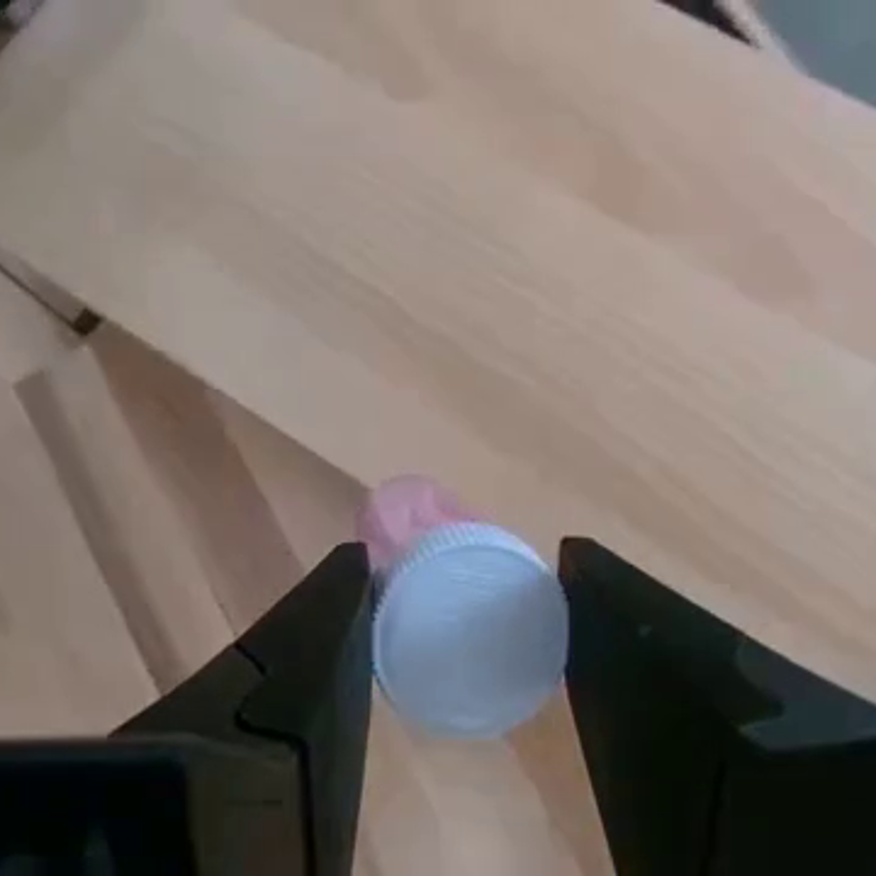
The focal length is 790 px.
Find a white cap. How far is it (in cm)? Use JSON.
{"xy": [473, 609], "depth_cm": 9.7}
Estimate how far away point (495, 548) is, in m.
0.10
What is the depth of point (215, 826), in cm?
4.0
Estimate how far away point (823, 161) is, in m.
0.25
